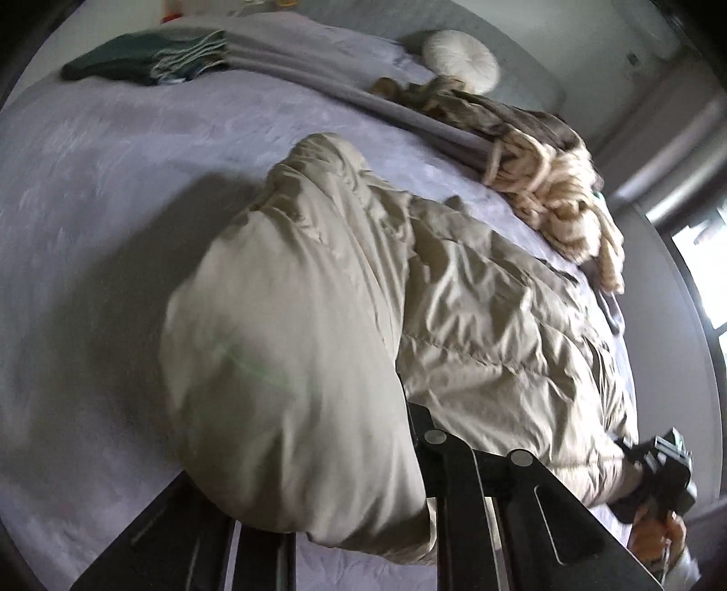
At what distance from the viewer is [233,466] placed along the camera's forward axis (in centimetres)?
4.6

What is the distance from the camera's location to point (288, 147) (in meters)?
0.281

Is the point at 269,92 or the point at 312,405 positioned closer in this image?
the point at 312,405

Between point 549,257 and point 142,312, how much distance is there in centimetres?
65.3

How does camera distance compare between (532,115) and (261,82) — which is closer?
(261,82)

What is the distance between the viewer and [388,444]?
2.44 inches

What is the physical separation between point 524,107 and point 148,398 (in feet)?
5.839

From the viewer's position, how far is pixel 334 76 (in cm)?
42.7

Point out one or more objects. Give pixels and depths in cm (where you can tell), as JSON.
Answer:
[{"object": "large beige quilted jacket", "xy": [409, 291], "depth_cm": 17.9}, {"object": "round white cushion", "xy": [461, 62]}, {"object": "lavender bed", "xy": [114, 205]}]

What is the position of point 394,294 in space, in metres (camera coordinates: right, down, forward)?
(0.017, -0.009, 0.166)

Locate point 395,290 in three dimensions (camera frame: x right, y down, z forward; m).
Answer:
(0.018, -0.011, 0.167)

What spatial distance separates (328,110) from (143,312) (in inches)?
15.94

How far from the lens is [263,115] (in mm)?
293

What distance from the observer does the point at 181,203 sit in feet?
0.618

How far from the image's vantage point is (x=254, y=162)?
0.810ft

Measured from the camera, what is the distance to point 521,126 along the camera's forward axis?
0.402 metres

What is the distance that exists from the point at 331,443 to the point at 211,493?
3.0 centimetres

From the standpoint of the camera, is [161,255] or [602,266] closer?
[161,255]
